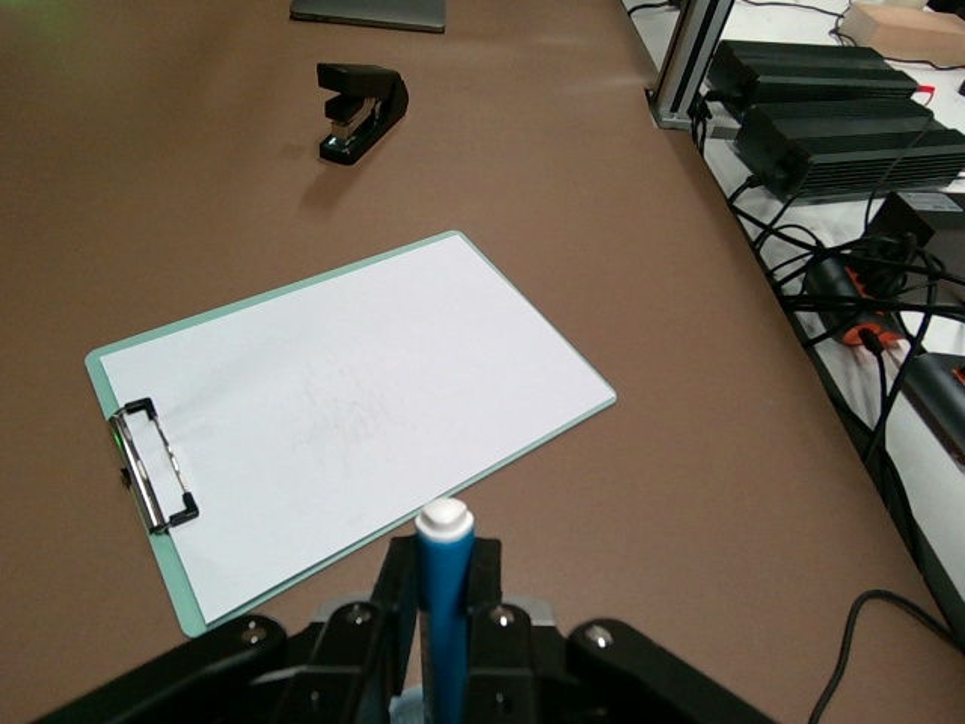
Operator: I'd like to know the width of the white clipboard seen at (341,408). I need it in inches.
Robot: About 12.1 in
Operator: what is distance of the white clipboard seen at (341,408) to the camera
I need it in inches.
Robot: About 15.5 in
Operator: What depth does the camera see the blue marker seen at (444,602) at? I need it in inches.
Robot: About 5.7 in
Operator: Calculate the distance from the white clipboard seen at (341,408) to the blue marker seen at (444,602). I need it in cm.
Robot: About 26.6 cm
